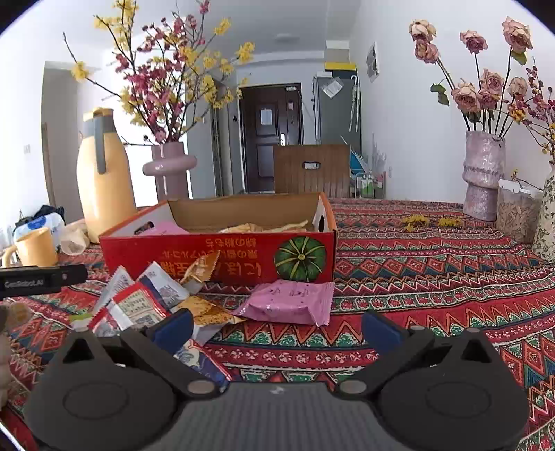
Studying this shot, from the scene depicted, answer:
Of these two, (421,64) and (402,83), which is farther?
(402,83)

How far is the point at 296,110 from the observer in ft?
13.884

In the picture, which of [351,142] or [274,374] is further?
[351,142]

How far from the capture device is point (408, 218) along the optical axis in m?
0.502

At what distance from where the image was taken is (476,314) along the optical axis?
21.0 cm

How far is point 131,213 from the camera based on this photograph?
1.728 ft

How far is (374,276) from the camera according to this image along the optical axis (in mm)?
315

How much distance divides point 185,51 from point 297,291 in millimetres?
509

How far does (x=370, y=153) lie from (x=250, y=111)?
2817mm

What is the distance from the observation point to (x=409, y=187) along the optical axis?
4.697ft

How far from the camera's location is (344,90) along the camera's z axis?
2581mm

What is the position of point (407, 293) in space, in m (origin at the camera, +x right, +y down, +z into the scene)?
(0.150, 0.050, 0.271)

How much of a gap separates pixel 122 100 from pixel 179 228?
343 millimetres

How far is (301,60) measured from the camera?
3.585m

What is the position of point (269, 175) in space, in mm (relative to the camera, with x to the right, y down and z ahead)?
(-169, -1409, 4723)

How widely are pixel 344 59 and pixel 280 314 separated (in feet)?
13.195

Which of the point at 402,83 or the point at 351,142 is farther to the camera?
the point at 351,142
